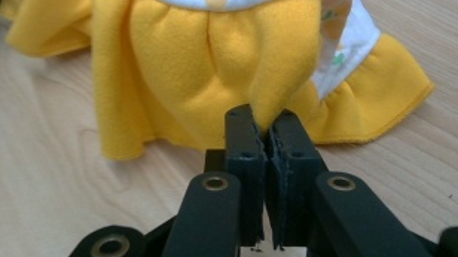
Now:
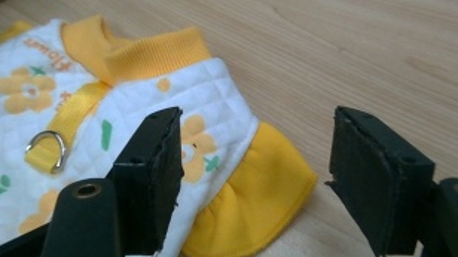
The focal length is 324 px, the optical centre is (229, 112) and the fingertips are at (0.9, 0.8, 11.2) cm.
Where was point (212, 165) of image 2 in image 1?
[337, 61]
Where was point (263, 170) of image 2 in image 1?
[381, 74]
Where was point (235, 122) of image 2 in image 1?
[360, 28]
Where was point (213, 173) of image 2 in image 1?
[337, 67]
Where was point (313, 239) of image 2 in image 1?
[425, 138]
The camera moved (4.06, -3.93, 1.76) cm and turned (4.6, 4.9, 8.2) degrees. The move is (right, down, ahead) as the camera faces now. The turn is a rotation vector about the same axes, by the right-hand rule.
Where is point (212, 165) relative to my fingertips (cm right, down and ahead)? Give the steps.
Match in image 1: (337, 61)
Lens distortion: small
Corrected for the turn = (337, 61) rotated by (-4.6, -4.9, -8.2) degrees = (300, 76)
Shift in y = 76 - 165 = -89 px
Pixels from centre = 76 - 112 = -36 px
Depth = (focal length * move down - pixels from centre * move ahead) / shift = (324 * (-3.93) - (-36) * 1.76) / (-89) = (-1273.32 - (-63.36)) / (-89) = -1209.96 / (-89) = 13.6 cm
Right of the camera = (x - centre x) * depth / focal length = (212 - 229) * 13.6 / 324 = -0.7 cm
Down from the camera = (y - centre y) * depth / focal length = (165 - 112) * 13.6 / 324 = 2.2 cm
Offset = (right, down, depth) - fingertips = (-0.7, 2.2, 13.6) - (0.9, 0.8, 11.2) = (-1.6, 1.4, 2.4) cm
Between the fingers? no
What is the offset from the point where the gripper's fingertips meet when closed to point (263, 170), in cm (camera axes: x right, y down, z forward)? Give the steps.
Match in image 1: (381, 74)
Lens distortion: small
Corrected for the turn = (381, 74) rotated by (-4.6, -4.9, -8.2) degrees = (343, 83)
Shift in y = 83 - 170 = -87 px
Pixels from centre = 83 - 112 = -29 px
Depth = (focal length * move down - pixels from centre * move ahead) / shift = (324 * (-3.93) - (-29) * 1.76) / (-87) = (-1273.32 - (-51.04)) / (-87) = -1222.28 / (-87) = 14.0 cm
Right of the camera = (x - centre x) * depth / focal length = (263 - 229) * 14.0 / 324 = 1.5 cm
Down from the camera = (y - centre y) * depth / focal length = (170 - 112) * 14.0 / 324 = 2.5 cm
Offset = (right, down, depth) - fingertips = (1.5, 2.5, 14.0) - (0.9, 0.8, 11.2) = (0.6, 1.7, 2.8) cm
Between the fingers? no
